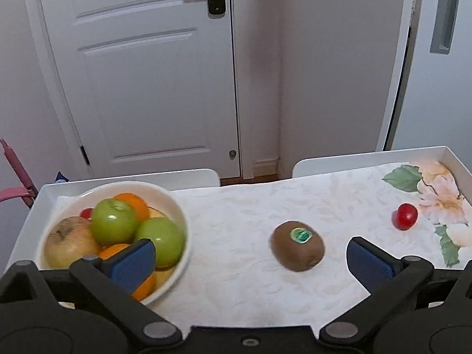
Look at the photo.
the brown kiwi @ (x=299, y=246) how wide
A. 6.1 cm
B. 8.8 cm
A
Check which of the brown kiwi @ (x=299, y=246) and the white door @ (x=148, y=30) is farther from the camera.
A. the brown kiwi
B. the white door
B
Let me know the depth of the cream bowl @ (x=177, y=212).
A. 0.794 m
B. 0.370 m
B
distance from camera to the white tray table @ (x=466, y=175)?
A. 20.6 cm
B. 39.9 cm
B
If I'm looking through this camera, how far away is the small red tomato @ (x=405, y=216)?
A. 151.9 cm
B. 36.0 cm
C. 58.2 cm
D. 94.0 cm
B
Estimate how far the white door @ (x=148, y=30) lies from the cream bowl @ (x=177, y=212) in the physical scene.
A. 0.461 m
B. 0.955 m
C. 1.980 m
B
